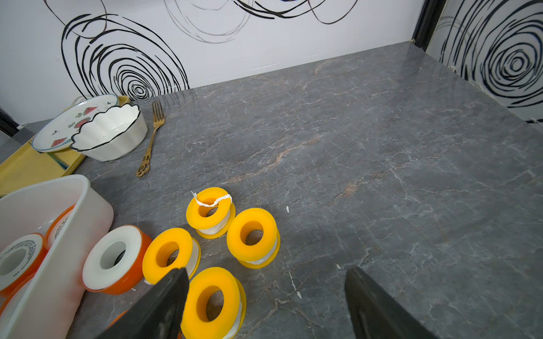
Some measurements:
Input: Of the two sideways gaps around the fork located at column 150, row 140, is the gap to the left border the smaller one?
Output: Yes
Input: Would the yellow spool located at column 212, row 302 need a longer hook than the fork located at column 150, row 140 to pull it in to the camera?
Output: No
